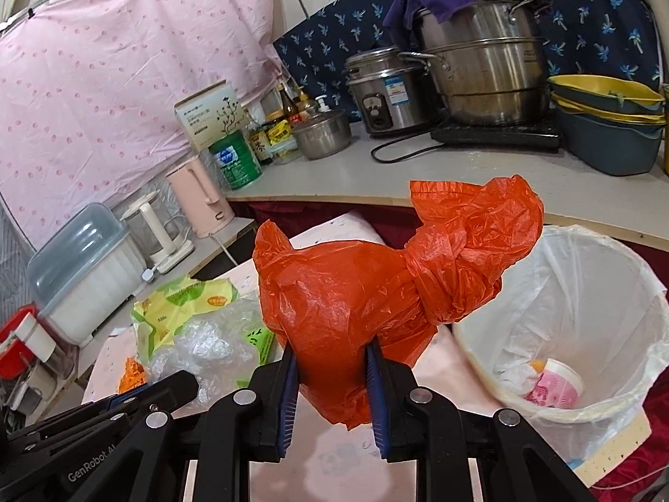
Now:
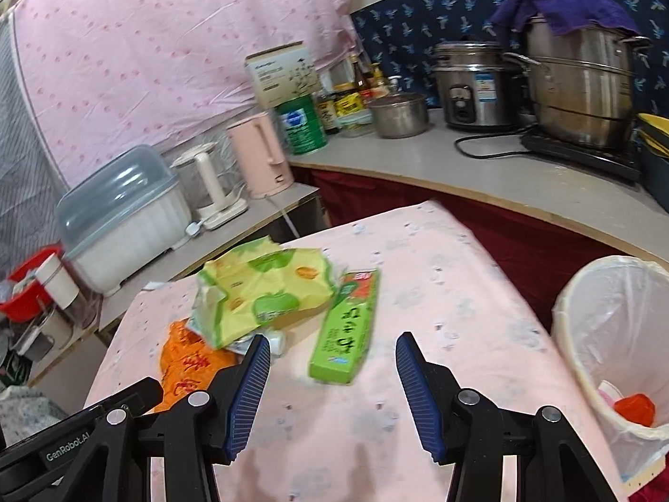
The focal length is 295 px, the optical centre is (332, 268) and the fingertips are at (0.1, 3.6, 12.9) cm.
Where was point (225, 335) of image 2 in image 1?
[157, 362]
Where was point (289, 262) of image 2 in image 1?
[201, 293]
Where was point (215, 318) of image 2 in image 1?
[148, 349]
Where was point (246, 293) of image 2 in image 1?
[170, 325]
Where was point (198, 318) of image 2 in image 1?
[139, 351]
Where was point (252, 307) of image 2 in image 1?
[174, 336]
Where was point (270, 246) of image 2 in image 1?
[187, 282]
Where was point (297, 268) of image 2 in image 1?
[208, 298]
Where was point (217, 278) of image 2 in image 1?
[145, 315]
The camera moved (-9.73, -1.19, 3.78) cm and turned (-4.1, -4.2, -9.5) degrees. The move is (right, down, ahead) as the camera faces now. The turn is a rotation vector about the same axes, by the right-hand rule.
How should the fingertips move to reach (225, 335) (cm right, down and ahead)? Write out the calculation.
Same point in image 1: (157, 362)
Lens distortion: too large to triangulate
Depth ≈ 29.1 cm
Right of the camera ≈ -11.3 cm
Down from the camera ≈ 7.0 cm
From the fingertips = (right, down, depth) - fingertips = (-11.3, 7.0, 29.1) - (0.1, 3.6, 12.9) = (-11.4, 3.4, 16.2) cm
Is that point where the fingertips would close? no
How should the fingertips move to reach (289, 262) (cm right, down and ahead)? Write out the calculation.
Same point in image 1: (201, 293)
Lens distortion: too large to triangulate
Depth ≈ 33.3 cm
Right of the camera = (x - centre x) * depth / focal length = (289 - 332) * 33.3 / 295 = -4.9 cm
Down from the camera = (y - centre y) * depth / focal length = (262 - 268) * 33.3 / 295 = -0.7 cm
From the fingertips = (right, down, depth) - fingertips = (-4.9, -0.7, 33.3) - (0.1, 3.6, 12.9) = (-5.0, -4.3, 20.4) cm
Is that point where the fingertips would close? no
